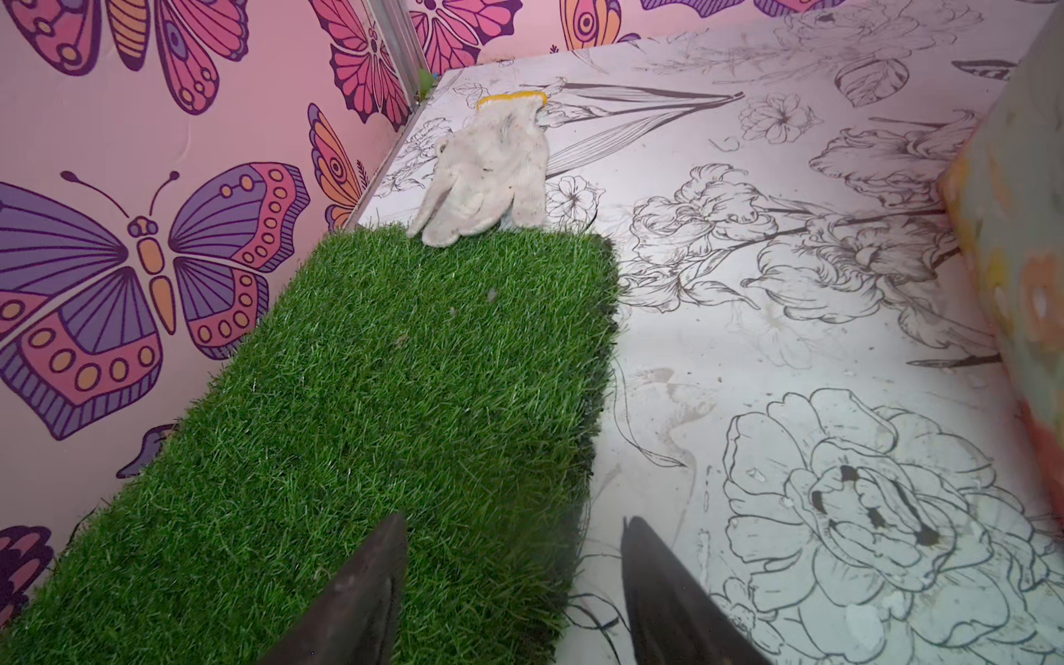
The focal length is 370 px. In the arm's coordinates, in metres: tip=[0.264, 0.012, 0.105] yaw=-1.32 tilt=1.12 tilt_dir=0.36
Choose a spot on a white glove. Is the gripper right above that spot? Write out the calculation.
White glove: at (489, 176)
Spot straight below the gripper: (553, 576)
Gap right in the picture: about -0.035 m
Gap up in the picture: about 0.287 m
Picture right, in the arm's axes = (cos(yaw), sin(yaw)) = (cos(-1.32), sin(-1.32)) = (0.248, -0.969)
Picture up, in the arm's axes = (-sin(yaw), cos(yaw)) = (0.969, 0.248)
Move = gap right * picture right + gap up * picture up = -0.035 * (0.248, -0.969) + 0.287 * (0.969, 0.248) = (0.269, 0.105) m
Goal = tip + move = (0.264, 0.012) + (0.269, 0.105) = (0.533, 0.117) m
Length of the move = sqrt(0.269^2 + 0.105^2) = 0.289 m
Lined up (within 0.02 m)? 0.289 >= 0.02, so no
